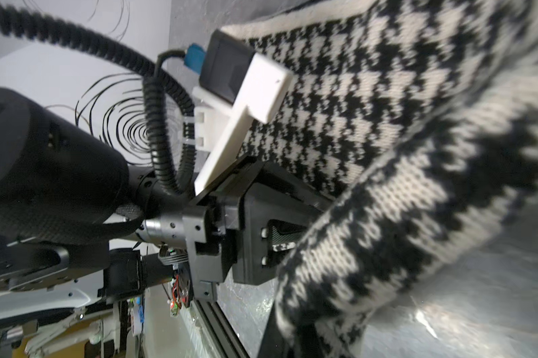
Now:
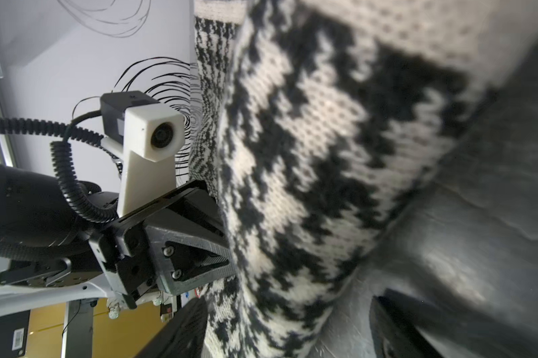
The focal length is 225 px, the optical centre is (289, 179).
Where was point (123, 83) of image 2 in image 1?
[94, 95]
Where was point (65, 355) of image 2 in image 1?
out of view
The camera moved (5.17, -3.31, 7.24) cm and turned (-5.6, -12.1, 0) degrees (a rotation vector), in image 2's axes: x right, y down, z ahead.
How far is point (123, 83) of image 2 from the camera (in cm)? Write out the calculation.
Same point in image 1: (94, 95)
Lens distortion: small, but non-square pixels can throw off triangulation
Depth ≈ 57.9 cm
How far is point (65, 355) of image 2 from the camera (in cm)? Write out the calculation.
Same point in image 1: out of view, so can't triangulate
Depth ≈ 75.6 cm
